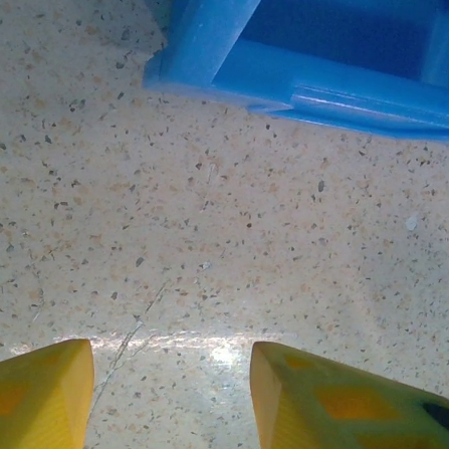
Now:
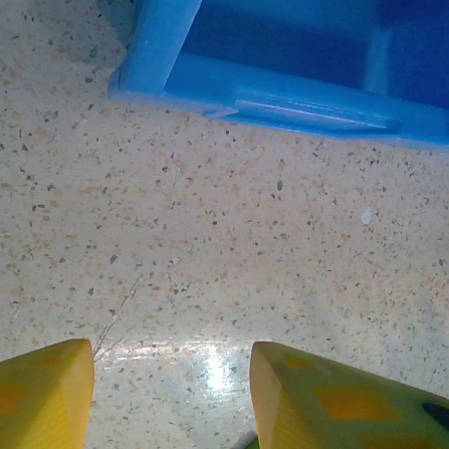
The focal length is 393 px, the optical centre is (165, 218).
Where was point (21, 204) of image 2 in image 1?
[42, 201]
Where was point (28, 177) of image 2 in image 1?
[51, 171]
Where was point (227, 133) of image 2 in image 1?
[268, 127]
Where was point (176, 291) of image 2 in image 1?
[204, 297]
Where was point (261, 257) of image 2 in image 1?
[297, 263]
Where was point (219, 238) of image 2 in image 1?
[253, 242]
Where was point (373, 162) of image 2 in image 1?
[423, 162]
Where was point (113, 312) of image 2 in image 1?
[137, 318]
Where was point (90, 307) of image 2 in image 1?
[113, 312]
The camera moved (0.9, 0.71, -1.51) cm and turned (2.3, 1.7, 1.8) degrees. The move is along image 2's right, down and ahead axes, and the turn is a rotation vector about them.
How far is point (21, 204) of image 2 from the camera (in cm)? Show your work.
In image 1: (42, 201)
Lens distortion: small
Corrected for the turn = (42, 201) rotated by (-2.3, -1.7, -1.8) degrees = (29, 221)
Shift in y = 221 - 204 = 17 px
Pixels from centre = 221 - 218 = 3 px
Depth = (focal length * move down - pixels from centre * move ahead) / shift = (393 * 0.71 - 3 * (-1.51)) / 17 = (279.03 - (-4.53)) / 17 = 283.56 / 17 = 16.7 cm
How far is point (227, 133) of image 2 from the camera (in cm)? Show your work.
In image 1: (268, 127)
Lens distortion: small
Corrected for the turn = (268, 127) rotated by (-2.3, -1.7, -1.8) degrees = (252, 141)
Shift in x = 252 - 227 = 25 px
Pixels from centre = 252 - 165 = 87 px
Depth = (focal length * move right - pixels from centre * move ahead) / shift = (393 * 0.9 - 87 * (-1.51)) / 25 = (353.7 - (-131.37)) / 25 = 485.07 / 25 = 19.4 cm
